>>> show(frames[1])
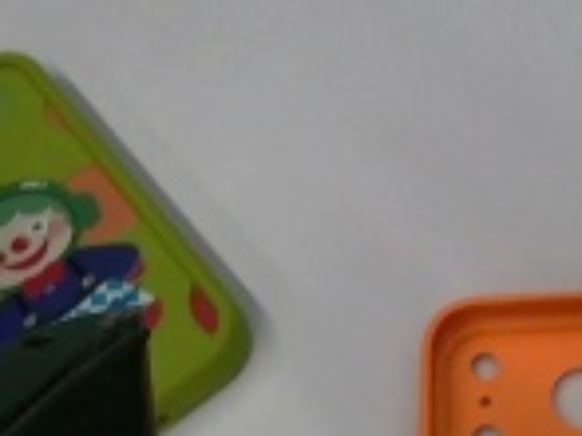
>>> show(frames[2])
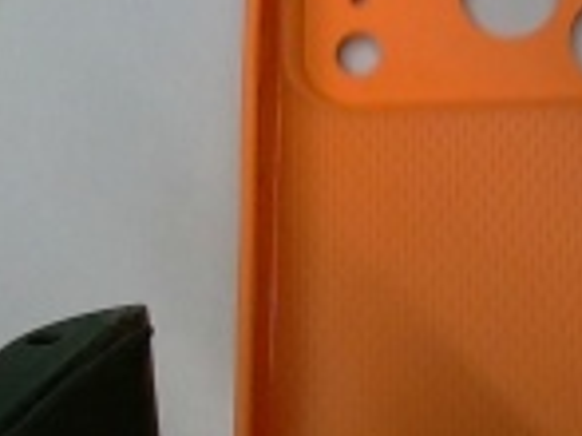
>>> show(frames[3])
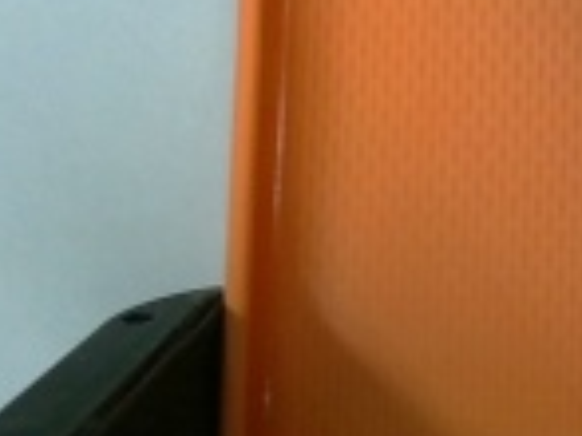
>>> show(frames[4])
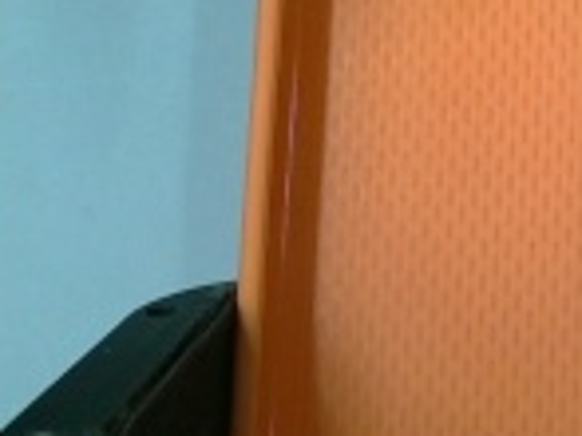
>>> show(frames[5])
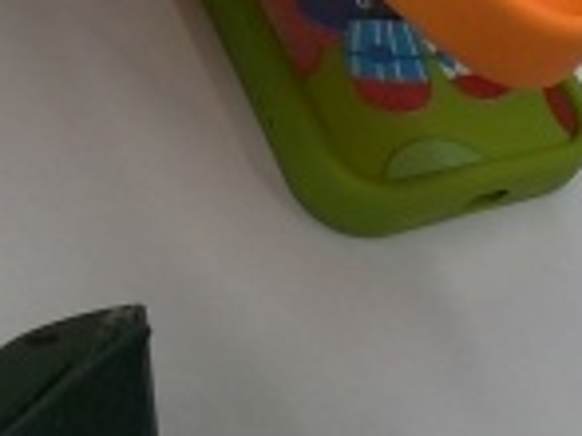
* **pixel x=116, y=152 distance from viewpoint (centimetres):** 16.1
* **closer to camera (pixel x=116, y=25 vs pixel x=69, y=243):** pixel x=69, y=243
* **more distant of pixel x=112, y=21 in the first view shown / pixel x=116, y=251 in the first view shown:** pixel x=112, y=21 in the first view shown
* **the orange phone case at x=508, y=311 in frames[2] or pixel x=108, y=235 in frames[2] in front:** orange phone case at x=508, y=311 in frames[2]
